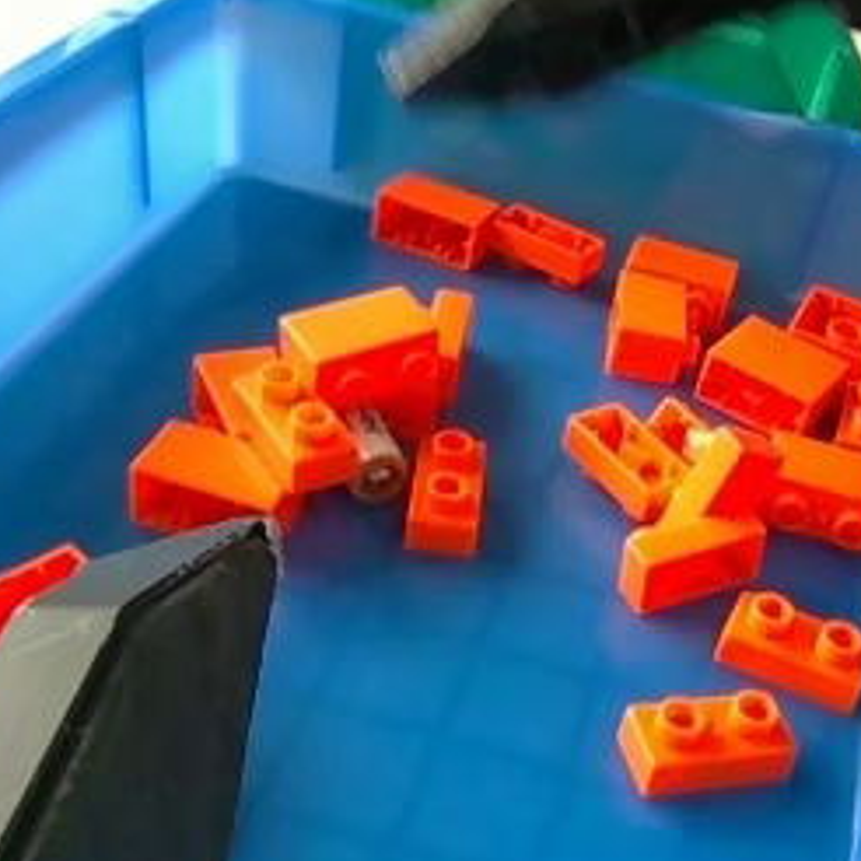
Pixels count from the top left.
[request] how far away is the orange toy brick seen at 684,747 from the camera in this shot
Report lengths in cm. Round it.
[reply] about 25 cm
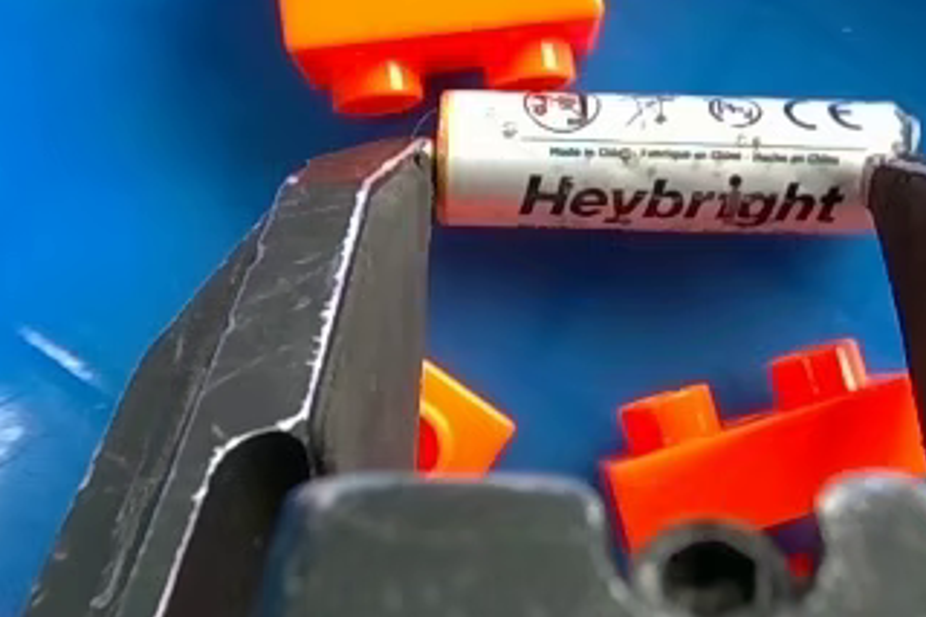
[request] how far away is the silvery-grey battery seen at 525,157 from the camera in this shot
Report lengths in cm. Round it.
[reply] about 11 cm
